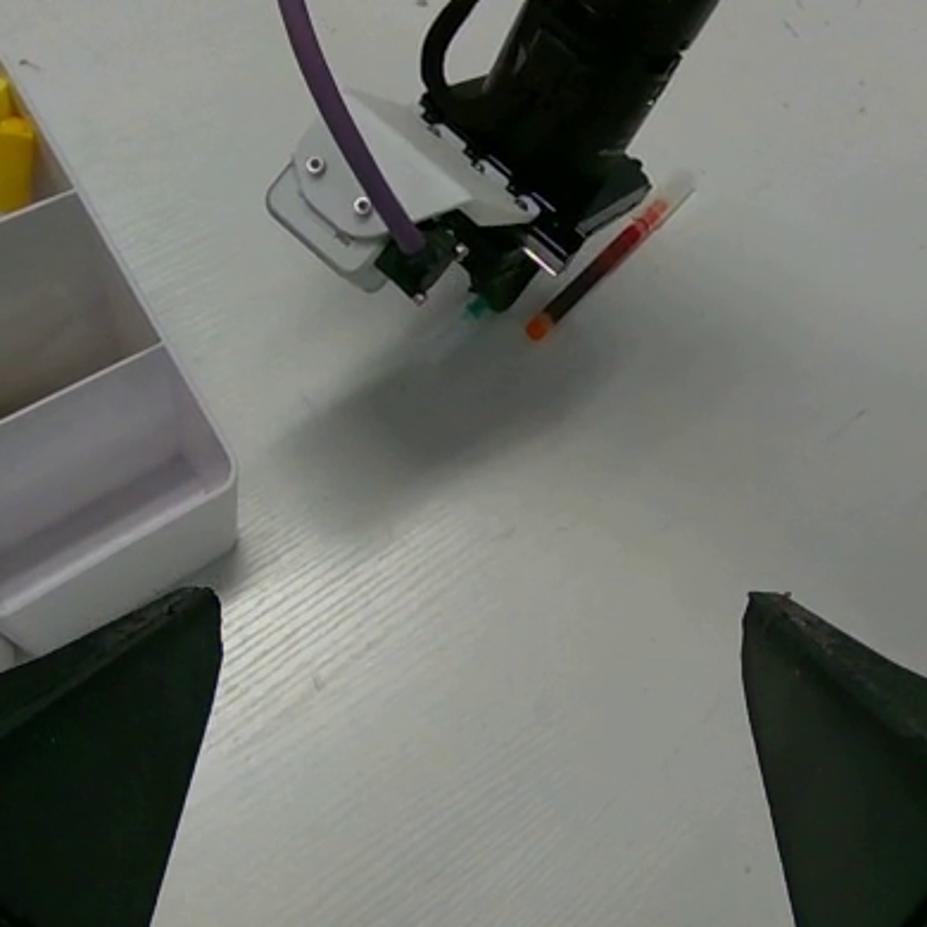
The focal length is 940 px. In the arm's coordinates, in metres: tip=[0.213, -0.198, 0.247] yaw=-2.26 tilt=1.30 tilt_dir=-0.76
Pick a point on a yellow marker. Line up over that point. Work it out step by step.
Yellow marker: pixel (13, 139)
Spot straight below the gripper: (350, 784)
Offset right in the image ≈ -0.131 m
Offset up in the image ≈ 0.180 m
Image right, in the arm's axes = (cos(yaw), sin(yaw)) = (cos(-2.26), sin(-2.26)) = (-0.636, -0.772)
Image up, in the arm's axes = (-sin(yaw), cos(yaw)) = (0.772, -0.636)
Move = offset right · image right + offset up · image up = -0.131 · (-0.636, -0.772) + 0.180 · (0.772, -0.636) = (0.222, -0.013) m
New position = tip + move = (0.213, -0.198) + (0.222, -0.013) = (0.435, -0.211) m
Length of the move = √(0.222² + (-0.013)²) = 0.222 m
Lined up before moving (within 0.02 m)? 0.222 ≥ 0.02, so no
